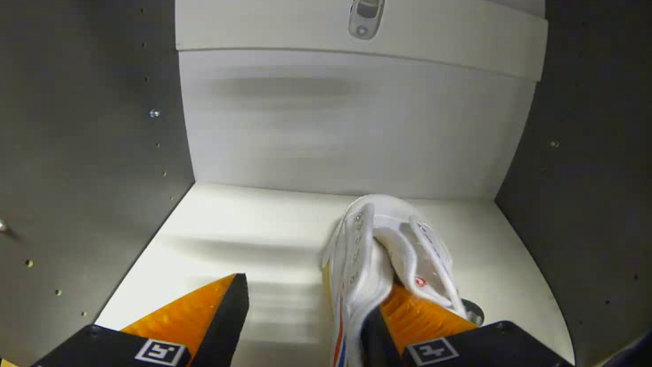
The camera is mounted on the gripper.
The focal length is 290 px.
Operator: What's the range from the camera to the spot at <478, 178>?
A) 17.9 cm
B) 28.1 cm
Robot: B
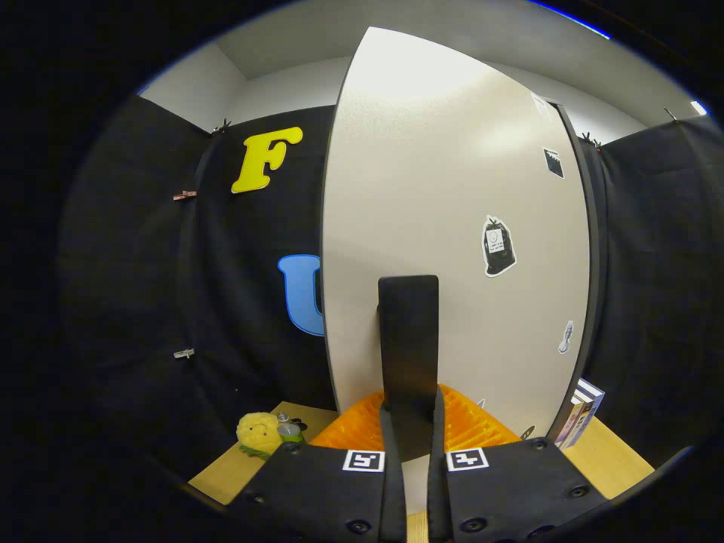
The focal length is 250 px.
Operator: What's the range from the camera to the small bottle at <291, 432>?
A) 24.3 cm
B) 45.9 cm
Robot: B
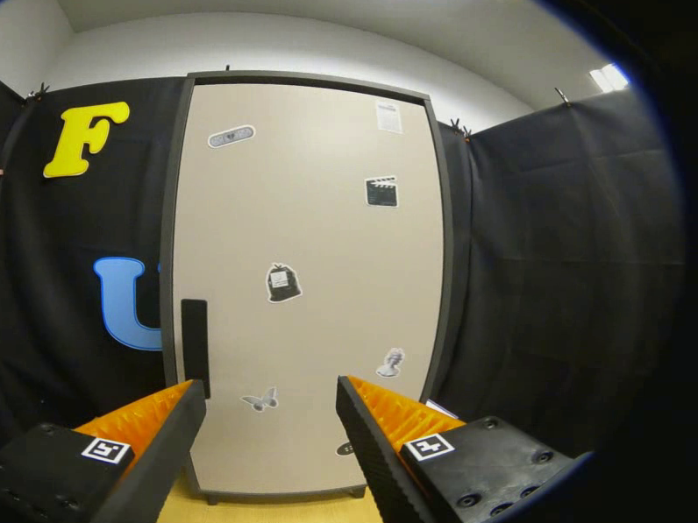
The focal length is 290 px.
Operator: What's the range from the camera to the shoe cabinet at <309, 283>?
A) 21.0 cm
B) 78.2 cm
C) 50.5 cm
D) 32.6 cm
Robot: D
